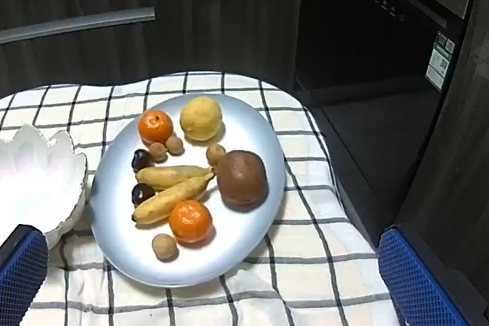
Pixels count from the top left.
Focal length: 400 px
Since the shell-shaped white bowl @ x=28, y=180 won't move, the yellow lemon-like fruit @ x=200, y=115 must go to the left in the image to meet it.
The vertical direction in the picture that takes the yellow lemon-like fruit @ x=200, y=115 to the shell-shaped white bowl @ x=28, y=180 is down.
